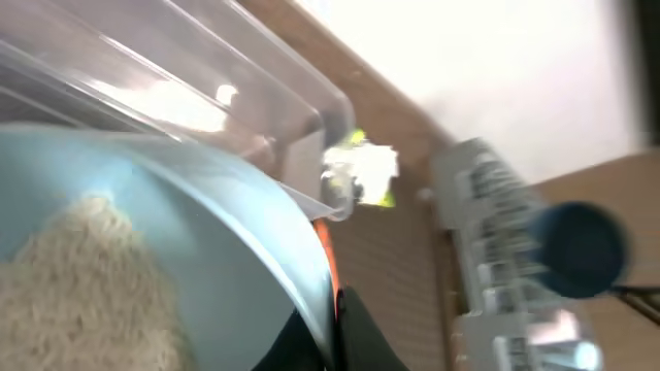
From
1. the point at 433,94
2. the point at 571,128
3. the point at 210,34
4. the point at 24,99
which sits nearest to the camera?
the point at 24,99

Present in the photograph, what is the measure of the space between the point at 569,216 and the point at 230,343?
0.778 meters

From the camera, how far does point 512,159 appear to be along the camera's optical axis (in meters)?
0.956

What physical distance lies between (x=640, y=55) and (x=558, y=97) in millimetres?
143

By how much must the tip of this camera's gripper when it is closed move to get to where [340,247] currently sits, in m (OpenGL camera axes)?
(0.011, -0.038, -0.296)

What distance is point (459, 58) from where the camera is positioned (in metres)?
0.619

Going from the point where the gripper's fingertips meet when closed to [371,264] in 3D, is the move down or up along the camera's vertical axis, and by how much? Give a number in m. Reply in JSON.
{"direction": "down", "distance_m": 0.065}

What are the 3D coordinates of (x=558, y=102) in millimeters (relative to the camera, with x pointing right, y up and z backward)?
(505, 187, -742)

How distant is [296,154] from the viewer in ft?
1.121

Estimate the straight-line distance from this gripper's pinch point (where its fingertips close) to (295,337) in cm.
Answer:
3.1

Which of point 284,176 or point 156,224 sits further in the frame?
point 284,176

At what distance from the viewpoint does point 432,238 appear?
0.574 meters

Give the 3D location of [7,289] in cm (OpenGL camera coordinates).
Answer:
(-9.7, -3.1, -9.9)

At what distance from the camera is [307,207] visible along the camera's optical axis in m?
0.241

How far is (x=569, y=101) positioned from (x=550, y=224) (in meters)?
0.278

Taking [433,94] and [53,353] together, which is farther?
[433,94]

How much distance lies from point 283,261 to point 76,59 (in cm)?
27.3

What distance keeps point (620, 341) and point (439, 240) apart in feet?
2.215

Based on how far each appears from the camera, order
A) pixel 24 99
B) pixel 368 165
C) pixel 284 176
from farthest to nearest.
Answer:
pixel 368 165
pixel 284 176
pixel 24 99

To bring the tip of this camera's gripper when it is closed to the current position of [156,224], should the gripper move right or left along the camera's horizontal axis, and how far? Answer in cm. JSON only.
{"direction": "left", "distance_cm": 6.1}

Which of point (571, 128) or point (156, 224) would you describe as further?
point (571, 128)

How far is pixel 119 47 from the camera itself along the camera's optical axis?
0.268 m

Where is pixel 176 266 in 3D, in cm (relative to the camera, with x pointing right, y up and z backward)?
(-5.6, -2.9, -11.9)

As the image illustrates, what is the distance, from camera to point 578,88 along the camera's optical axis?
0.704 m

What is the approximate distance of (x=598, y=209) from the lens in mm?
644

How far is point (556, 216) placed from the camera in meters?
0.711

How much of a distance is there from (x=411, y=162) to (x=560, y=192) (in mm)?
705
